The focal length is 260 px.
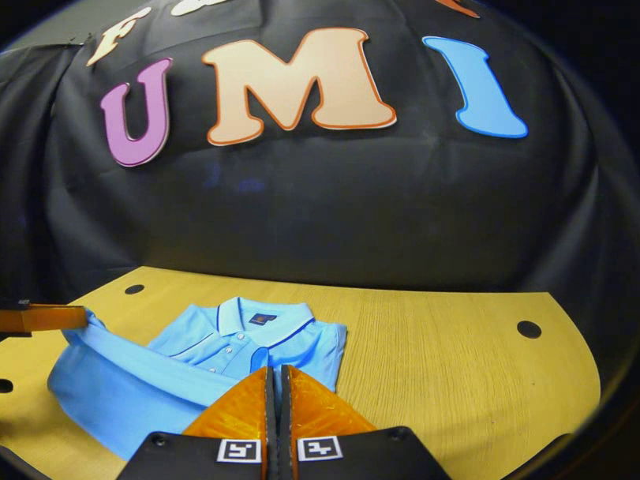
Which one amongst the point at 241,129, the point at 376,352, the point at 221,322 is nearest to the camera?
the point at 376,352

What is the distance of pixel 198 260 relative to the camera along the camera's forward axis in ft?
1.86

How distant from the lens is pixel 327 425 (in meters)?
0.07

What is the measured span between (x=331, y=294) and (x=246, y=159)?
1.137 feet

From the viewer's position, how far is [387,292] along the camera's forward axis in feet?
1.60

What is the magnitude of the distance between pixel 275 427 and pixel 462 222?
1.592ft

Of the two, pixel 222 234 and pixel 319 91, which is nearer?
pixel 319 91

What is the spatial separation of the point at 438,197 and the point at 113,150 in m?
0.77

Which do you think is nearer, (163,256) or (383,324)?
(383,324)

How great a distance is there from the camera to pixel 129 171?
484 mm

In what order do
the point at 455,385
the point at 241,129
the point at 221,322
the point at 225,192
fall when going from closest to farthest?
the point at 455,385 < the point at 221,322 < the point at 241,129 < the point at 225,192

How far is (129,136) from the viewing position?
0.44 meters

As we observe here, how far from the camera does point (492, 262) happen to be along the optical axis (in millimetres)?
451

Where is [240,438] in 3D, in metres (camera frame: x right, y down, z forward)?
(-0.024, 0.078, 0.058)

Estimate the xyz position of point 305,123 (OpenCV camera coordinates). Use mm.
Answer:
(-18, -246, 424)

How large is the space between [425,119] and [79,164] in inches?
37.11

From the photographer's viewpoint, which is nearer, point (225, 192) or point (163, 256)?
point (225, 192)

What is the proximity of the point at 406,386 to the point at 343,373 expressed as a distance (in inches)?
3.36

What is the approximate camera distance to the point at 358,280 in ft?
1.70

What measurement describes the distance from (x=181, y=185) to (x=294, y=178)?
261 mm

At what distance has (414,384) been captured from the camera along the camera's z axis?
9.92 inches

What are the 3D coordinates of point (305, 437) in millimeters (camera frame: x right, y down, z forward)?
(-1, 78, 63)

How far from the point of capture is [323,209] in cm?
47.5
